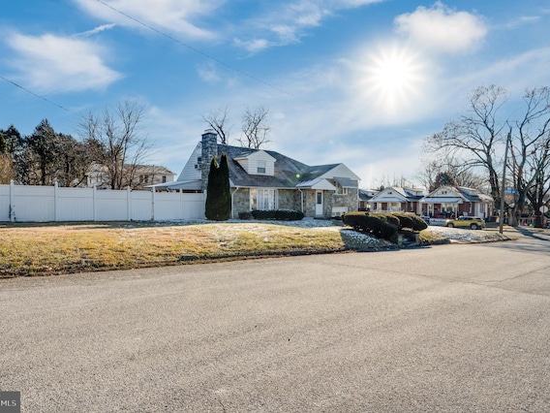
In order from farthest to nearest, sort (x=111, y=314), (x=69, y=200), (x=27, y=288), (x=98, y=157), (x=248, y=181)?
(x=98, y=157), (x=248, y=181), (x=69, y=200), (x=27, y=288), (x=111, y=314)

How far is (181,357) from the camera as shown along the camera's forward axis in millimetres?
3715

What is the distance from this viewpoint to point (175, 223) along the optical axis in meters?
19.2

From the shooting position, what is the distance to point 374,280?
8027mm

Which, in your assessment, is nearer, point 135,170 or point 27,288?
point 27,288

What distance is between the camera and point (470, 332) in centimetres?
475

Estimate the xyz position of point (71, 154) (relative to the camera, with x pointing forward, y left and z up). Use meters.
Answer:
(33.25, 18.85, 4.78)

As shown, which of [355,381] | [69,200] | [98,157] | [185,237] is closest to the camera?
[355,381]

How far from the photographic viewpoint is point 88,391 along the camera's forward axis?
9.81ft

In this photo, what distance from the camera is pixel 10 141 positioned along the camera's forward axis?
33.0 m

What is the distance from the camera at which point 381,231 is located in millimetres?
16965

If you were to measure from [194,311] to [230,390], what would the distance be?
240cm

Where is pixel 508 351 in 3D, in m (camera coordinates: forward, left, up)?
(4.15, -2.59, -1.61)

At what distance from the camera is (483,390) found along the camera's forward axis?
3234 millimetres

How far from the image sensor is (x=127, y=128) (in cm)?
3190

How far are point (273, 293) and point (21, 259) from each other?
600 centimetres

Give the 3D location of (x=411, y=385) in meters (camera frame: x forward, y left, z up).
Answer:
(3.27, -1.20, -1.58)

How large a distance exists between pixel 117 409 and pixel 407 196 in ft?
195

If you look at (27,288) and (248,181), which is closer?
(27,288)

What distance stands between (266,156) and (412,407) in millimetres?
25913

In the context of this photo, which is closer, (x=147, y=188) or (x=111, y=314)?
(x=111, y=314)

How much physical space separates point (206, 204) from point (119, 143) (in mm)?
14624

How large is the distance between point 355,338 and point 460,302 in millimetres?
2811
